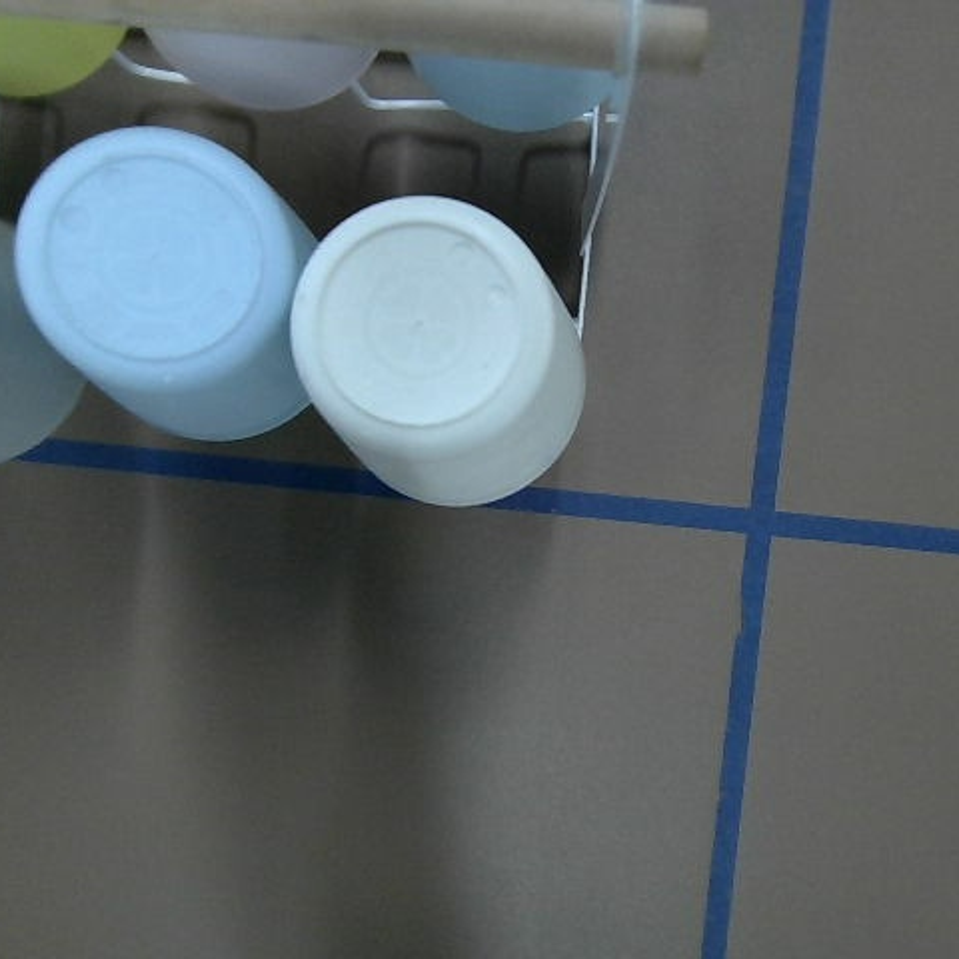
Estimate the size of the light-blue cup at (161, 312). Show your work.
True size ≈ 7.2 cm
Edges: (156, 426), (171, 131)
Size in the image = √((171 − 156)² + (426 − 131)²) = 295 px
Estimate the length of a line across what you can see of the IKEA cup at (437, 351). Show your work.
True size ≈ 5.7 cm
Edges: (338, 434), (539, 266)
Size in the image = √((539 − 338)² + (434 − 266)²) = 262 px
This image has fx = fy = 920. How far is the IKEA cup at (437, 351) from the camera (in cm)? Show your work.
Depth = focal length × true size / size in the image = 920 × 5.7 / 262 = 20.0 cm
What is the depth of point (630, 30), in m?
0.180
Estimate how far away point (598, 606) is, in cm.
36.2
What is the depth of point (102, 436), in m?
0.353
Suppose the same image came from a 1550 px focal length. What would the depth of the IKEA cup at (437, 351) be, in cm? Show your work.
Depth = focal length × true size / size in the image = 1550 × 5.7 / 262 = 33.7 cm
